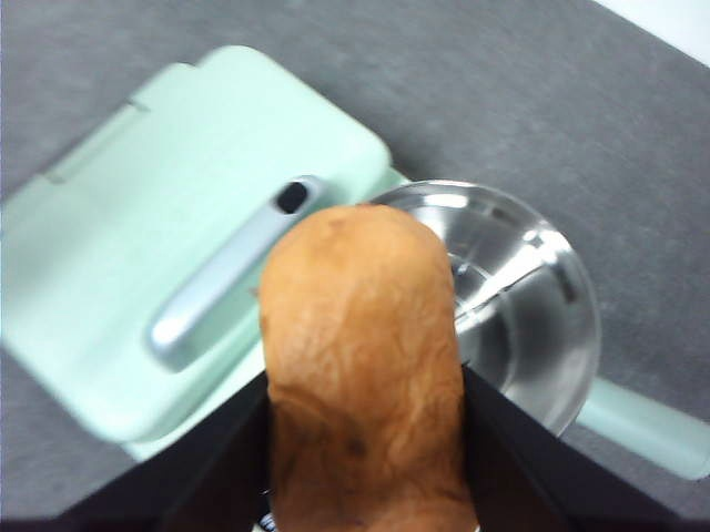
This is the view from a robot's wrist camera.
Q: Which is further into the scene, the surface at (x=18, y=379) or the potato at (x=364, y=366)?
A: surface at (x=18, y=379)
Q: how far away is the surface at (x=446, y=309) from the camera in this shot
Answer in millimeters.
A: 103
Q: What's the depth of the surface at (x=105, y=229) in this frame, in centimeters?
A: 31.9
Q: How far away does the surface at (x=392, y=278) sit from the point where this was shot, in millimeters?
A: 94
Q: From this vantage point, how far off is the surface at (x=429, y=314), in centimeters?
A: 9.8
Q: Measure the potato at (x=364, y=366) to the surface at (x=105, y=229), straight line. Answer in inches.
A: 11.2
